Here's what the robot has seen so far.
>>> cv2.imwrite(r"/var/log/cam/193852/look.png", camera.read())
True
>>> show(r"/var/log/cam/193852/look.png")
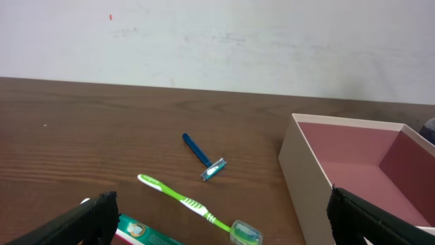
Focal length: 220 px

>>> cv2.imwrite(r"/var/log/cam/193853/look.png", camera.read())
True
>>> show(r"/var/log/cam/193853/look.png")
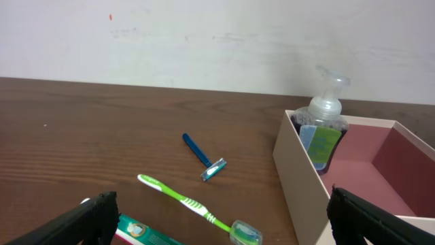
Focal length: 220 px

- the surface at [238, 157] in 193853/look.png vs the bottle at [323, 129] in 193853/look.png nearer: The bottle at [323, 129] in 193853/look.png.
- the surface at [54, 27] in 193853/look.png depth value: 0.51 metres.
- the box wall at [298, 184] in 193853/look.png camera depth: 0.27 metres.
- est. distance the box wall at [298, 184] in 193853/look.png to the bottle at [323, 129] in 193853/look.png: 0.09 metres.
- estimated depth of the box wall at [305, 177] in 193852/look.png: 0.27 metres.
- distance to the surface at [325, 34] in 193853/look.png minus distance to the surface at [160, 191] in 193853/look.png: 0.26 metres.
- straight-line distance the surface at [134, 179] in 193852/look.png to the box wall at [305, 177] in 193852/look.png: 0.23 metres.
